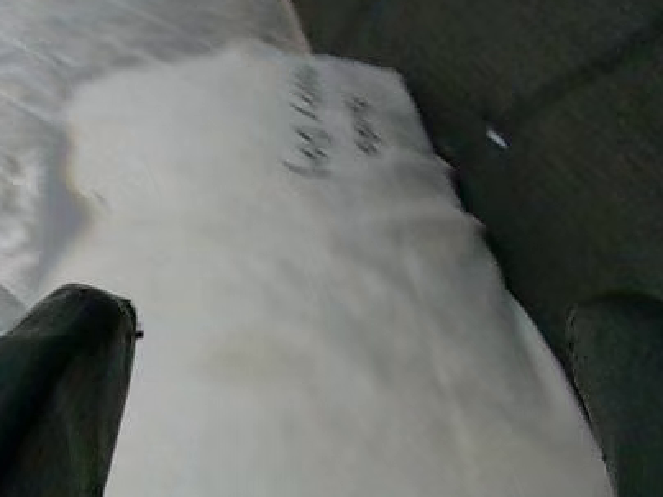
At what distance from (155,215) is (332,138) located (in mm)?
131

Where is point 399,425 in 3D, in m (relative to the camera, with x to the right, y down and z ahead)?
(0.030, 0.079, 0.296)

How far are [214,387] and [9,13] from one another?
782mm

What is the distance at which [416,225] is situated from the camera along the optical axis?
40.4cm

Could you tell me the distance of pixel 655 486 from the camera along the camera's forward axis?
0.270 ft

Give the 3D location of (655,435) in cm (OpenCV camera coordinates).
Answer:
(4.0, 2.3, 8.3)

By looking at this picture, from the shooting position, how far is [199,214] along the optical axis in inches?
15.01

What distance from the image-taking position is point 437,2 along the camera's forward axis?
0.555m

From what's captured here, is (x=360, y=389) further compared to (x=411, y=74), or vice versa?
(x=411, y=74)

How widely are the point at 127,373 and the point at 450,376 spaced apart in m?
0.243

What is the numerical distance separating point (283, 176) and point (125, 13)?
0.650 metres

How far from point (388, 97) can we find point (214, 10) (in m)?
0.536

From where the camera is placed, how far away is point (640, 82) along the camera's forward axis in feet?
1.114

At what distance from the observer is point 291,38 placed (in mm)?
952

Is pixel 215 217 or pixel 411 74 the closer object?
pixel 215 217

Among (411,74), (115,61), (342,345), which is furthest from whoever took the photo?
(115,61)

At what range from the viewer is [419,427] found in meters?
0.297

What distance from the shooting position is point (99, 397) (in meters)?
0.083

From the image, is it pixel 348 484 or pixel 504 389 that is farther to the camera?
pixel 504 389

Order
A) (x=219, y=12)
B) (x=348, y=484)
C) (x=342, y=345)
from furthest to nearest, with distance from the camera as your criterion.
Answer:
1. (x=219, y=12)
2. (x=342, y=345)
3. (x=348, y=484)

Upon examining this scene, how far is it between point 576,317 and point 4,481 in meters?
0.085

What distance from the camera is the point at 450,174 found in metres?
0.509

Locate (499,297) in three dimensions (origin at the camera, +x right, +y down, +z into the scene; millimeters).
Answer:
(101, 30, 405)
